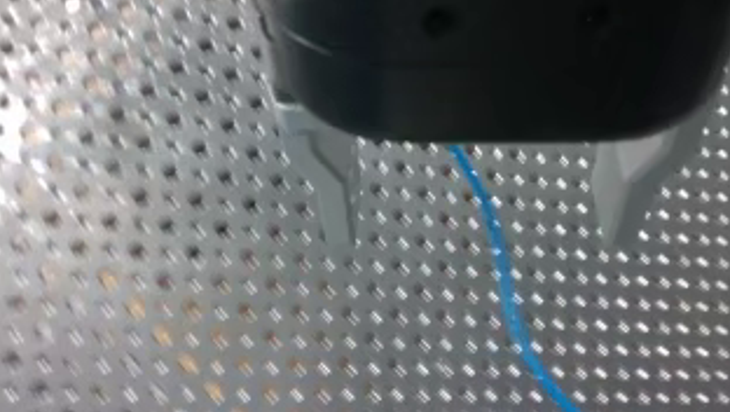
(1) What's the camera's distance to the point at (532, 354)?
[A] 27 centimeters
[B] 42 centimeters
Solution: B
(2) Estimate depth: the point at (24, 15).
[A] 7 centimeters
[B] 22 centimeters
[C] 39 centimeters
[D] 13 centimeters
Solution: C
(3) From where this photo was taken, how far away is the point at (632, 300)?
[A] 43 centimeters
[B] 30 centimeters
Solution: A
